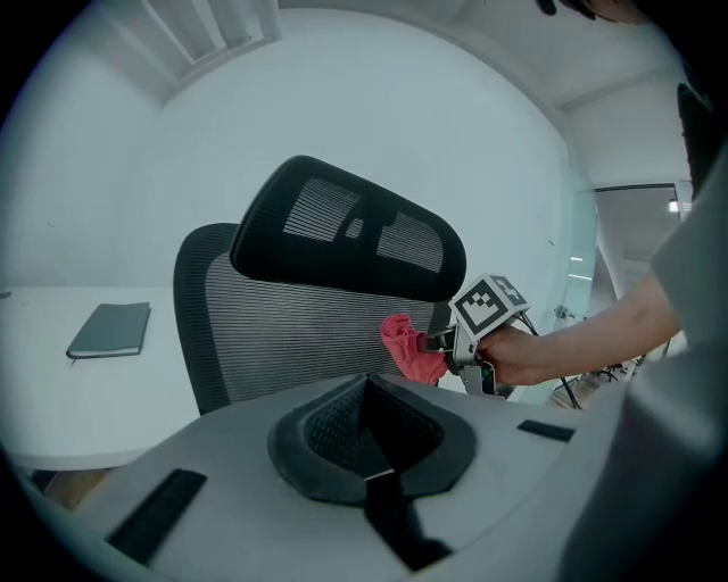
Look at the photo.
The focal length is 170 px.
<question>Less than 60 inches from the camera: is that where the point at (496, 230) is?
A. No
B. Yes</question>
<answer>B. Yes</answer>
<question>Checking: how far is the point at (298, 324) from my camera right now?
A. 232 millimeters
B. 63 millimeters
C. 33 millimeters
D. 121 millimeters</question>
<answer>A. 232 millimeters</answer>
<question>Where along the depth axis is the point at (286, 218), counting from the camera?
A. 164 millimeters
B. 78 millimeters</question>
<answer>A. 164 millimeters</answer>
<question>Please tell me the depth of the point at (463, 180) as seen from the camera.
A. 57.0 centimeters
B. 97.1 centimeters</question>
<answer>A. 57.0 centimeters</answer>
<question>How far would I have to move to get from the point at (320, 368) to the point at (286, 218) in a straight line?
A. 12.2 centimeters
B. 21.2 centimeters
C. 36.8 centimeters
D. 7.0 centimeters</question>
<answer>B. 21.2 centimeters</answer>
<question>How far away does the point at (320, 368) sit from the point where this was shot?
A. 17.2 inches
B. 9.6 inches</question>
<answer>B. 9.6 inches</answer>
